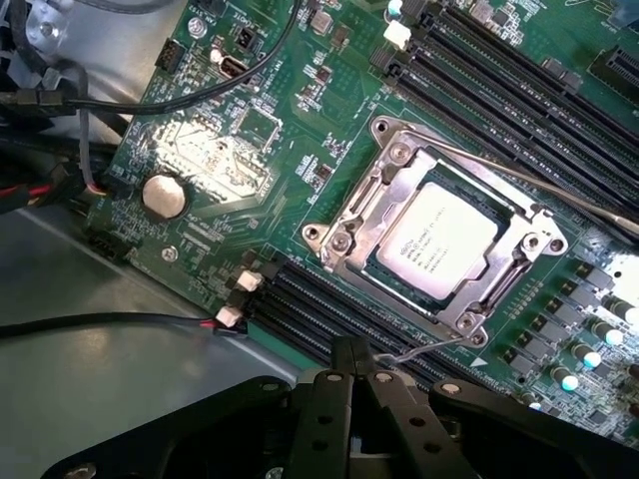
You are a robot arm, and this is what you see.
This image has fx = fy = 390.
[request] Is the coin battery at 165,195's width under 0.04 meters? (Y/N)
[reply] Y
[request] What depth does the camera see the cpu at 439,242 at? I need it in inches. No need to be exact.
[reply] ~7 inches
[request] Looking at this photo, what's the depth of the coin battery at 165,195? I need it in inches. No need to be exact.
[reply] ~7 inches
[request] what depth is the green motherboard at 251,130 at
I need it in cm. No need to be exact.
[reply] ~17 centimeters
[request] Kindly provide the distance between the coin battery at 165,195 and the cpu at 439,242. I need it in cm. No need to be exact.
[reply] ~12 centimeters
